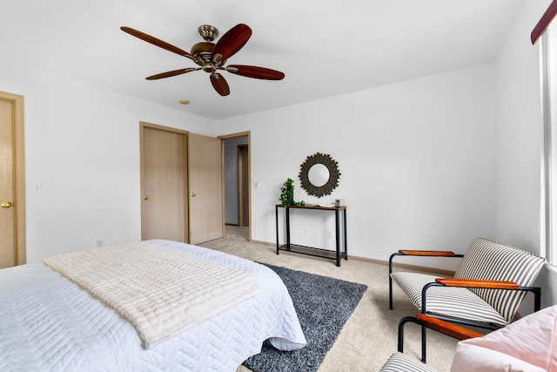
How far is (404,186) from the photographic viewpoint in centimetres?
297

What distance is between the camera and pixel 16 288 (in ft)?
3.82

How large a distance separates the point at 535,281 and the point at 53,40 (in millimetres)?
4178

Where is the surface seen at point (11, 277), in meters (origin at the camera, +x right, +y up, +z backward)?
(-1.53, -0.53, -1.32)

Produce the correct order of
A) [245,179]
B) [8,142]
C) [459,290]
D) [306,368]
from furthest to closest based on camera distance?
[245,179]
[8,142]
[459,290]
[306,368]

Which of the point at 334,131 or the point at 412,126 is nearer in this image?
the point at 412,126

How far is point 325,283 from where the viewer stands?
2.49m

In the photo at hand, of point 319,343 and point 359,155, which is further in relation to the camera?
point 359,155

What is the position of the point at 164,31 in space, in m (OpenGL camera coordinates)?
(-0.95, 1.28, -1.91)

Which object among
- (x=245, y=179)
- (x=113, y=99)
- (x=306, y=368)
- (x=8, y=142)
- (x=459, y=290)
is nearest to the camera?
(x=306, y=368)

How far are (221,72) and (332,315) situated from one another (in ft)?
8.72

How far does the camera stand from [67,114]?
2.76 metres

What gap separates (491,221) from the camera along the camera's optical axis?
253 cm

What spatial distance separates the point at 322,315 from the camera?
1900 millimetres

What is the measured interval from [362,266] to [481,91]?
8.02 feet

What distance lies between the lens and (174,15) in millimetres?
1722

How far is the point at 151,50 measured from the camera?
217 cm

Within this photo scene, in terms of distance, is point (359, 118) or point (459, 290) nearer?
point (459, 290)

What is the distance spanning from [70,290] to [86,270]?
21 centimetres

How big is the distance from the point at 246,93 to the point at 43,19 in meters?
2.03

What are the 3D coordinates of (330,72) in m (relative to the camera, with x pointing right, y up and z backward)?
(0.61, 1.32, -2.69)

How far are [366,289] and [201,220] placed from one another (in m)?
3.04

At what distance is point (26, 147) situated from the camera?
247 centimetres
